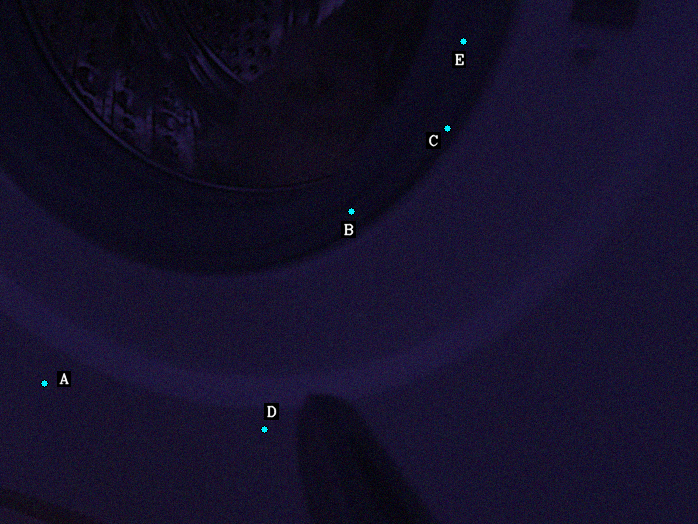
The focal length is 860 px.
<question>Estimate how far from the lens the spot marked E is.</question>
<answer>38.9 centimeters.</answer>
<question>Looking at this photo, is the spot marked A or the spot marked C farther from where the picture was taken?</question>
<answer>The spot marked A.</answer>
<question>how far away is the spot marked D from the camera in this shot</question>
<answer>49.7 centimeters.</answer>
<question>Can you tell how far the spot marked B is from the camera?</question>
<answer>44.1 centimeters.</answer>
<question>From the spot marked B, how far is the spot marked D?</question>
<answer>14.0 centimeters.</answer>
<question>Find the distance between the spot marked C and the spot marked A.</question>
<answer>31.5 centimeters.</answer>
